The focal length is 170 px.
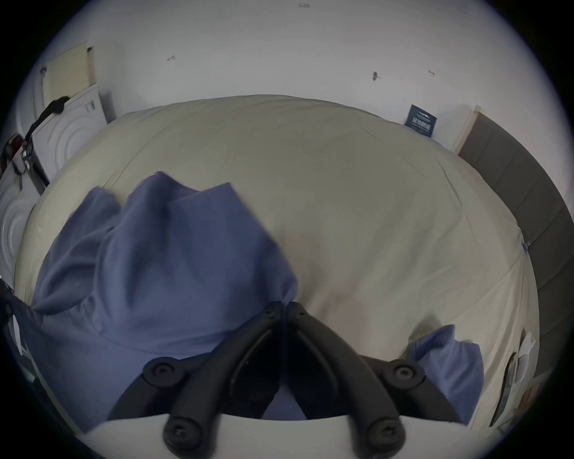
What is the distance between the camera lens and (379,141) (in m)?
0.321

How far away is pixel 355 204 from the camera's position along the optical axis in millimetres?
179

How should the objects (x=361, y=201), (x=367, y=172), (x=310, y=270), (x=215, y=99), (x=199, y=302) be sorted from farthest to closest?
(x=215, y=99), (x=367, y=172), (x=361, y=201), (x=310, y=270), (x=199, y=302)

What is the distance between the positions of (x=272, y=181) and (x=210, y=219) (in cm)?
8.4

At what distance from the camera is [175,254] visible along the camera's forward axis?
11.7 centimetres

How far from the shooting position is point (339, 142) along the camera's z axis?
275 millimetres

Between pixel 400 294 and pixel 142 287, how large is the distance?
8.45 inches

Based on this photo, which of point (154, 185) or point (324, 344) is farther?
point (154, 185)

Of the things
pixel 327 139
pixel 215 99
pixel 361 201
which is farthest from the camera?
pixel 215 99

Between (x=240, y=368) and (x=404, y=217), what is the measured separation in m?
0.216

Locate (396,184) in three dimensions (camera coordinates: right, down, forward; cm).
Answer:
(16.4, -6.8, 21.6)

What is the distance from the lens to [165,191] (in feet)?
0.477

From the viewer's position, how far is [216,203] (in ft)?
0.486

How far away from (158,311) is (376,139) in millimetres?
470

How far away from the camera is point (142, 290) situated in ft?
0.309

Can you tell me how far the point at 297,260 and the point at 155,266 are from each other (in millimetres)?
115

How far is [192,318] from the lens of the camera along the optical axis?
94 mm

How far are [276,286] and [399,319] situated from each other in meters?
0.108

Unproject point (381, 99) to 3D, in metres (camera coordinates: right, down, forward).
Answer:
(0.431, -0.593, 0.545)

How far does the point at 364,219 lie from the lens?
0.548ft

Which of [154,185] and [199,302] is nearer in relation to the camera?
[199,302]

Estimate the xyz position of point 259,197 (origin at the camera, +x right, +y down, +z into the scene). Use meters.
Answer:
(-0.029, -0.033, 0.171)

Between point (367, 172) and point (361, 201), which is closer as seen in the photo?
point (361, 201)
